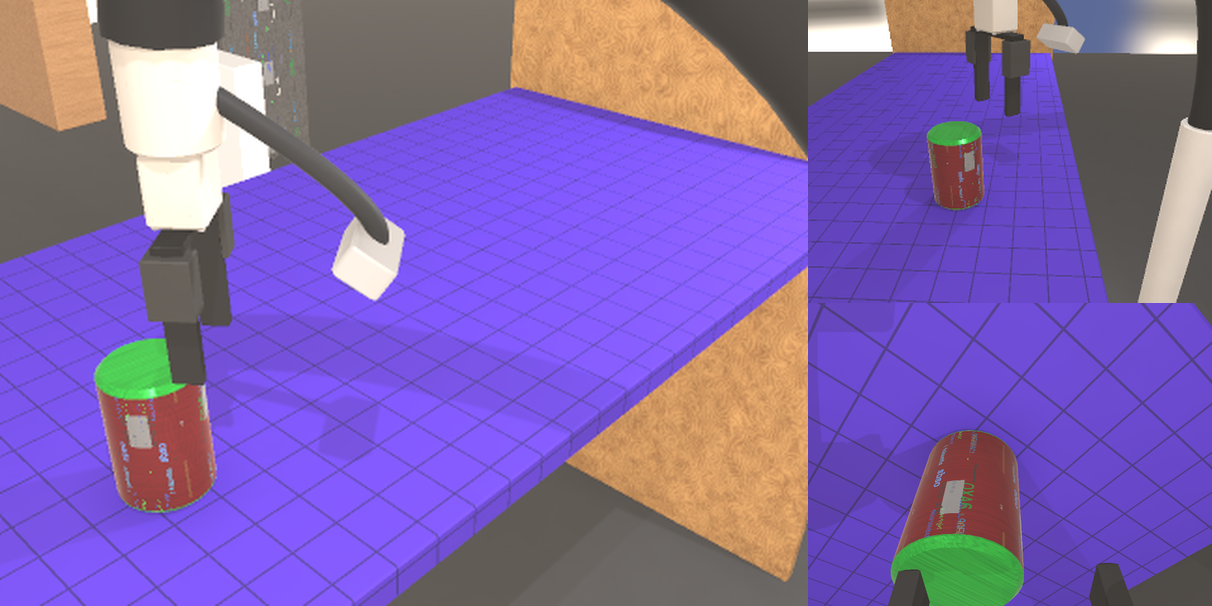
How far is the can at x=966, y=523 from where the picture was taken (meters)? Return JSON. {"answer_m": 0.157}
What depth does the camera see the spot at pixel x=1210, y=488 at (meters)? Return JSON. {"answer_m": 0.277}
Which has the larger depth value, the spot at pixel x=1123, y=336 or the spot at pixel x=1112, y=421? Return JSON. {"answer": "spot at pixel x=1112, y=421"}
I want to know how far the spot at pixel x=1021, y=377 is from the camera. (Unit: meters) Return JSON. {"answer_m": 0.214}
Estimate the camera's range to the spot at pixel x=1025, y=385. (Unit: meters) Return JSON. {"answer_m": 0.218}
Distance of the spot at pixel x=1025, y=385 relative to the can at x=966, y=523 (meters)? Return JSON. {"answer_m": 0.110}
